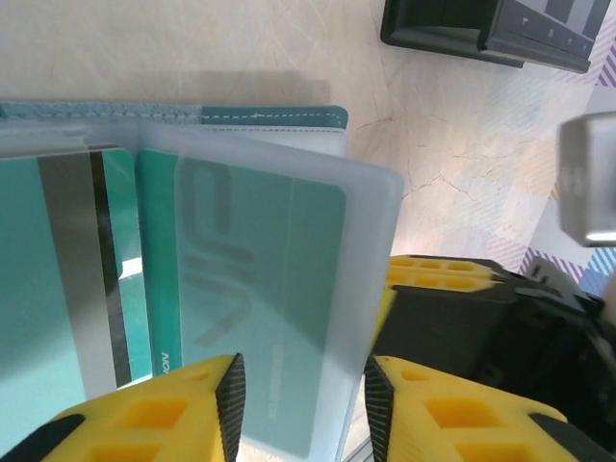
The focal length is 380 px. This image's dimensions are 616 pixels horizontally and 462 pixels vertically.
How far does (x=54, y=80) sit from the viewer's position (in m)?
0.081

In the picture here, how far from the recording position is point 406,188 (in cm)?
21.8

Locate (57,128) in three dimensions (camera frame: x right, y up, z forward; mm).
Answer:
(-53, 23, 81)

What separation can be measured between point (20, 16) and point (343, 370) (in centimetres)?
10.4

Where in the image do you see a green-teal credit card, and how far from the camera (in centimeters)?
[250,289], 9.6 centimeters

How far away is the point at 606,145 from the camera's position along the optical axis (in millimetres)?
110

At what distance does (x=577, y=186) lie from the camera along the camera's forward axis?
12.3 cm

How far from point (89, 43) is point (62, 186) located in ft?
0.107

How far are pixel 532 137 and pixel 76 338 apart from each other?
0.413 metres

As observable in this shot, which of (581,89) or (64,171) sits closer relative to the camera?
(64,171)

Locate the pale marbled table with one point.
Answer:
(452,144)

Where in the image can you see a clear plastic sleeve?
(372, 221)

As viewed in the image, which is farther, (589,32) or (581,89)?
(581,89)

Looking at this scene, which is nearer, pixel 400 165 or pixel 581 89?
pixel 400 165

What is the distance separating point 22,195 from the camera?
75 millimetres

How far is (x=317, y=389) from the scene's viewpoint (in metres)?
0.101

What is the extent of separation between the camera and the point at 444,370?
12.6 centimetres

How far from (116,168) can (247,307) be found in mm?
46

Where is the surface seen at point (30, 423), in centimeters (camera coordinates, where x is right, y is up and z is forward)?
(-6.9, -4.8, 9.4)

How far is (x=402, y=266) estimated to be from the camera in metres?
0.157
